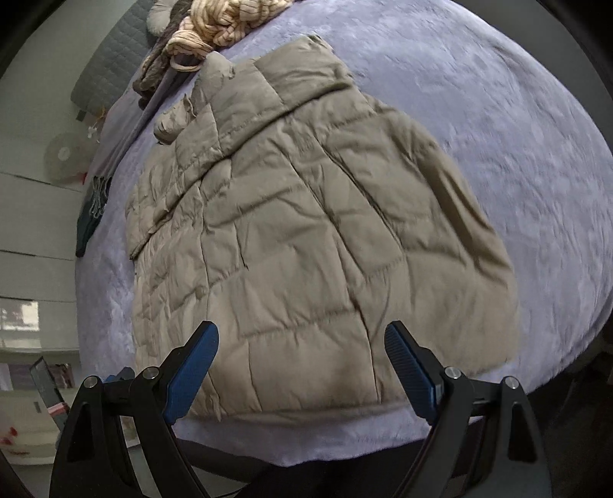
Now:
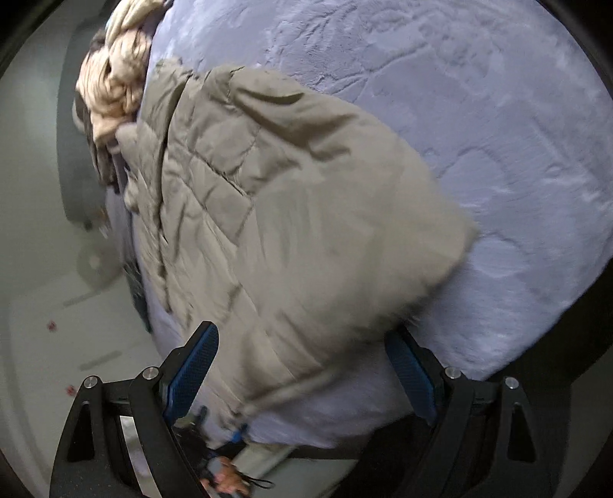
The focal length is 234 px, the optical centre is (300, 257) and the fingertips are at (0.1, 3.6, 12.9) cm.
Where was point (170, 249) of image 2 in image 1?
[202, 207]
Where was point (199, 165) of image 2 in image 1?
[340, 176]
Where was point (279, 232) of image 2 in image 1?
[437, 298]
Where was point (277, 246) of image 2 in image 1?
[430, 306]
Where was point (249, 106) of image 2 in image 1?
[449, 194]
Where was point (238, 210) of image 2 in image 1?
[386, 251]
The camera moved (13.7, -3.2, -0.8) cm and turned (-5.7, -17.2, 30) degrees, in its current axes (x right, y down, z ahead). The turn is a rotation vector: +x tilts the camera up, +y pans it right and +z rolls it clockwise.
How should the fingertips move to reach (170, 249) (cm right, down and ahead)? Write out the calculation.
Same point in image 1: (202, 207)
Lens distortion: too large to triangulate
Estimated depth: about 29.2 cm
Right of the camera: about -18.3 cm
Down from the camera: about -1.1 cm
Offset = (right, down, depth) - fingertips = (-18.3, -1.1, 29.2) - (0.1, 3.6, 12.9) = (-18.4, -4.7, 16.3) cm
Between the fingers? no
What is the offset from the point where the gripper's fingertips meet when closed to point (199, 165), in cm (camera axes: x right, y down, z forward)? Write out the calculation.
Same point in image 1: (340, 176)
Lens distortion: too large to triangulate
Estimated depth: about 18.7 cm
Right of the camera: about -9.2 cm
Down from the camera: about -8.4 cm
Offset = (right, down, depth) - fingertips = (-9.2, -8.4, 18.7) - (0.1, 3.6, 12.9) = (-9.3, -12.0, 5.8) cm
Between the fingers? no
